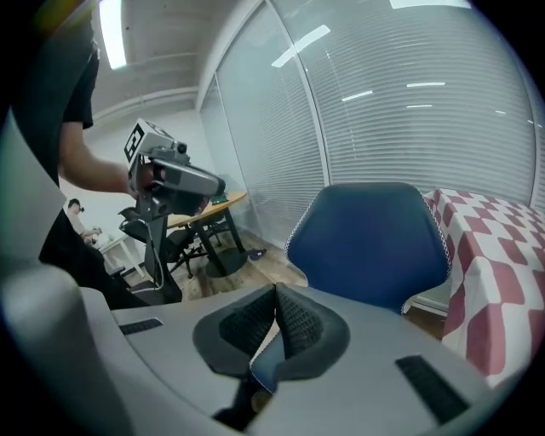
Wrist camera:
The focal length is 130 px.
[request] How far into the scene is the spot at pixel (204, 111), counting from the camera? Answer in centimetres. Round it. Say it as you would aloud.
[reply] one hundred sixty-seven centimetres
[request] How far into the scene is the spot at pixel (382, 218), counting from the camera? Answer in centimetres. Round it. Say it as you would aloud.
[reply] twenty-eight centimetres
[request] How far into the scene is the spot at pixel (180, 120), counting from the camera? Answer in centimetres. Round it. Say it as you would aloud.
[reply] one hundred seventy-four centimetres
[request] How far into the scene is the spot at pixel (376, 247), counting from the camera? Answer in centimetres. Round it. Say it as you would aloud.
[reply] twenty-nine centimetres
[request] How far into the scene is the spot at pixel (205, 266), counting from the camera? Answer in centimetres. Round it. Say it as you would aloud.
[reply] one hundred forty-nine centimetres
